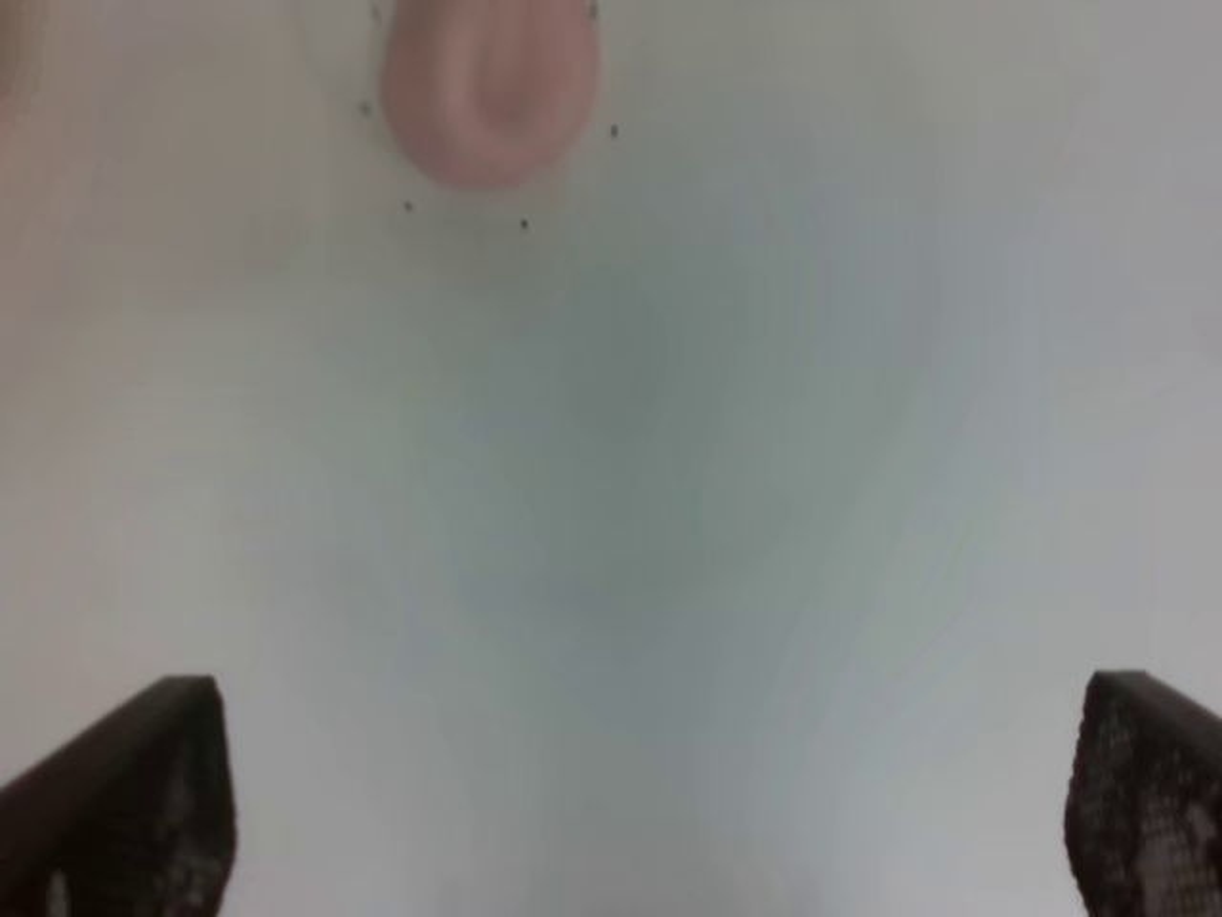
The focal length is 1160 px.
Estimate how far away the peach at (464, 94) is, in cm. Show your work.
True size: about 6.5 cm
Edges: (380, 94), (594, 94)
Apparent size = 594 - 380 = 214 px
Depth = focal length * true size / apparent size = 1160 * 6.5 / 214 = 35.2 cm
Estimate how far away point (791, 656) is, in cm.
34.9
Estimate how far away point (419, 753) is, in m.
0.348
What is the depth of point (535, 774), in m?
0.347
